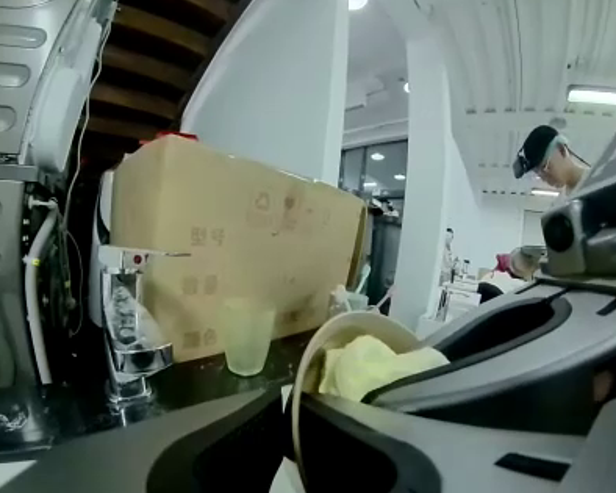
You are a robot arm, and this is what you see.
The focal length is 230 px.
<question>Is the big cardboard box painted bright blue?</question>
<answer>No, it's brown</answer>
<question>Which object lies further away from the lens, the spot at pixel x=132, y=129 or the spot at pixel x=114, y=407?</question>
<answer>The spot at pixel x=132, y=129.</answer>
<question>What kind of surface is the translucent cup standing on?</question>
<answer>It is standing on a dark countertop.</answer>
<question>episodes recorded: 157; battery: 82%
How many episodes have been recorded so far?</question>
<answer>157 episodes</answer>
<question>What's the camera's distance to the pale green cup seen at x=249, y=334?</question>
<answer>~29.2 cm.</answer>
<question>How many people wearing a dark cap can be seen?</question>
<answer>One</answer>
